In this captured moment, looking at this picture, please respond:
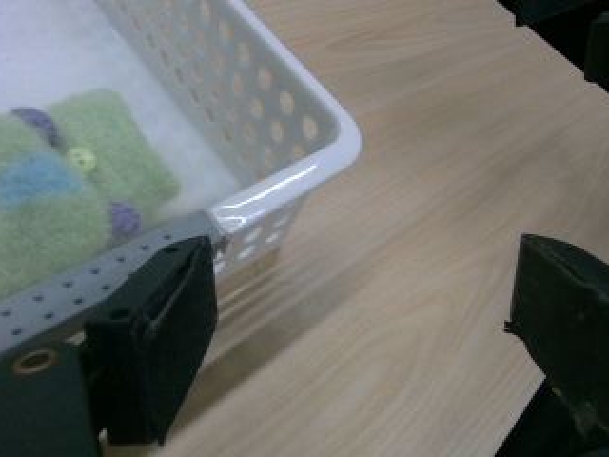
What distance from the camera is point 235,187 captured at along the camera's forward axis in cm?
22.1

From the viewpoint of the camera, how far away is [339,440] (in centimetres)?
16.8

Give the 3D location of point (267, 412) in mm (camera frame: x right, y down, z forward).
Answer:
(-15, 74, 167)

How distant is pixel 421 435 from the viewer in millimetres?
177

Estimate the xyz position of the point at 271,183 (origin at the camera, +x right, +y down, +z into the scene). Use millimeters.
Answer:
(-10, -13, 124)

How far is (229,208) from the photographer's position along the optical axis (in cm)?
11.5

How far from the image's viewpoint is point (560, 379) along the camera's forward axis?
7.8 cm

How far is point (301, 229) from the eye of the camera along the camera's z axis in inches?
8.61

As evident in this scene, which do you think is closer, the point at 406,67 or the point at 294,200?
the point at 294,200

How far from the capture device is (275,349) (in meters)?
0.181

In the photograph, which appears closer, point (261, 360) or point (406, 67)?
point (261, 360)

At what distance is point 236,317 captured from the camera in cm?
18.5

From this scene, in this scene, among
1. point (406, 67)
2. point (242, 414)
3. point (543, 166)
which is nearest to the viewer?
point (242, 414)

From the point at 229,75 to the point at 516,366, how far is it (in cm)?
20.3

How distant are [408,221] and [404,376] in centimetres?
9.0

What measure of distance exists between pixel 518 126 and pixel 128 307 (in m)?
0.345

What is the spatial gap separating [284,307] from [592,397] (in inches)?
5.42

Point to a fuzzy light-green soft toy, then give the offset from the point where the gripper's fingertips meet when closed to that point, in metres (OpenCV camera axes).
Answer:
(14,202), offset (-0.108, -0.016, 0.022)
